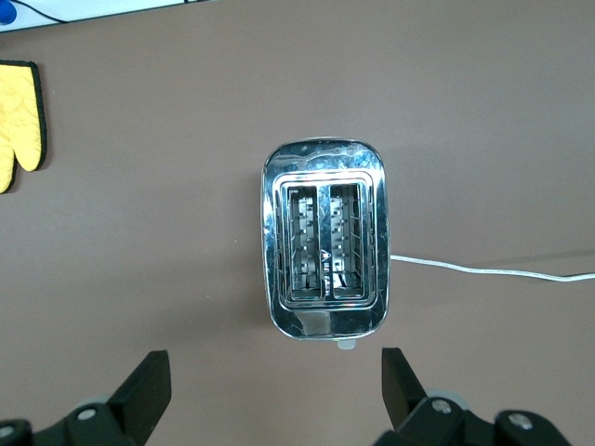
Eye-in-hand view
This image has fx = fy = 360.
How far are the toaster at (325, 252) and the surface at (537, 193) from each other? Answer in cm. Leave out the unit.
41.4

The toaster at (325, 252) — depth? Answer in cm. Leave out the unit.
43.3

Tell me how far into the scene the surface at (197, 289) sits, measured from the camera. Answer in cm. Leave out the unit.
62.6

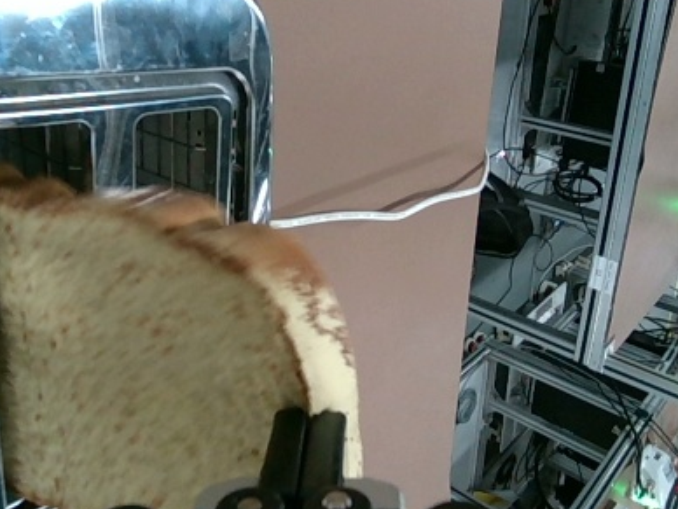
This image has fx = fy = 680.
How far are the surface at (418, 93) and the bread at (140, 355) from each other? Answer in cm. Leave out the unit.
51.7

The surface at (657, 268) — depth? Answer in cm. Leave out the unit.
162.5

Tell me how far into the scene the bread at (140, 355) sits, measured from the camera. Answer in cm. Leave out the unit.
18.5

